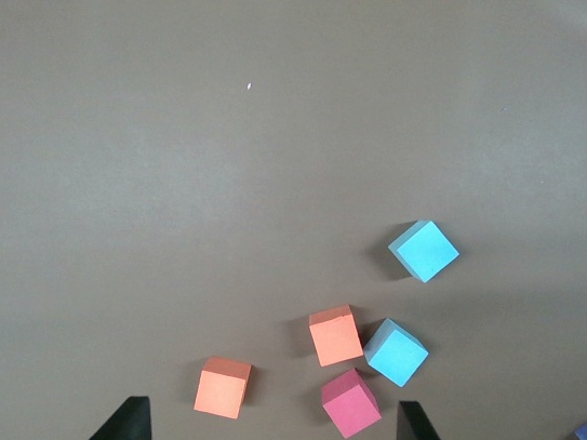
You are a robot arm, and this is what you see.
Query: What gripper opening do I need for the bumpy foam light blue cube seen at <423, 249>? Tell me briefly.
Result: Around 6.4 cm, I'd say.
